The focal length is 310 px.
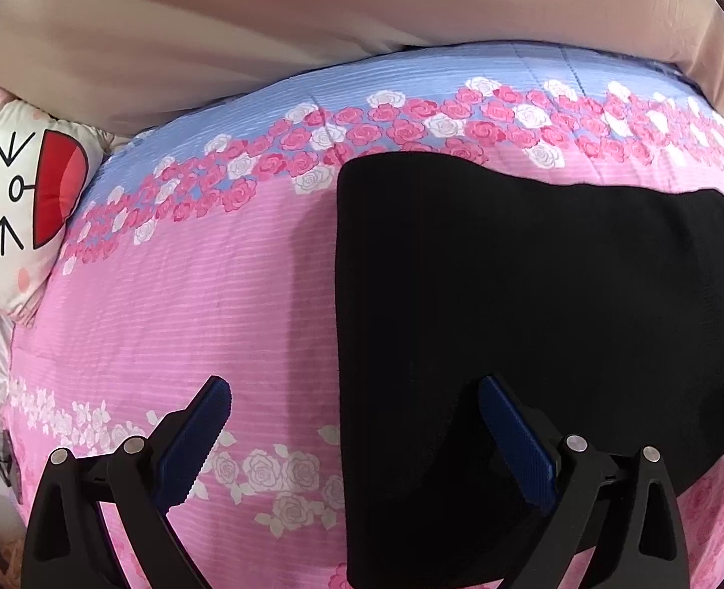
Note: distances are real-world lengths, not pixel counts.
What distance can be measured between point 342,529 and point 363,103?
34.6cm

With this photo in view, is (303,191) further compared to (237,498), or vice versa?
(303,191)

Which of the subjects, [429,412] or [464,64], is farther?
[464,64]

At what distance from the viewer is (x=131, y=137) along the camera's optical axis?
0.366 m

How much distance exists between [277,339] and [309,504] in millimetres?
103

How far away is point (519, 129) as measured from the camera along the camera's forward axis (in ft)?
0.715

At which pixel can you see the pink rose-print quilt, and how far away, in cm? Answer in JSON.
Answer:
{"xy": [193, 307], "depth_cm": 21.4}

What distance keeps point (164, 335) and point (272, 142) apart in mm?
205

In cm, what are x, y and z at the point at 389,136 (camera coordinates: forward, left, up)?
(24.0, -2.4, 13.4)

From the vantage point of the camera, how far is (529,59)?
245 millimetres

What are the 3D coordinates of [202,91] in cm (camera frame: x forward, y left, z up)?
(30.3, 20.7, 26.5)

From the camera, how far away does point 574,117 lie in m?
0.211

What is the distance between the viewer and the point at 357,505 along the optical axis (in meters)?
0.116

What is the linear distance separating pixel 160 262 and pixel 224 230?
76 millimetres

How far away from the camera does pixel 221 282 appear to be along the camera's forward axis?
0.712ft

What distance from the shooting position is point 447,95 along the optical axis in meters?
0.249

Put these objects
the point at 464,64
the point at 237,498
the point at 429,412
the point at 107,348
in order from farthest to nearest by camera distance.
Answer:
the point at 464,64
the point at 107,348
the point at 237,498
the point at 429,412

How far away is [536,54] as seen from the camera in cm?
24.4
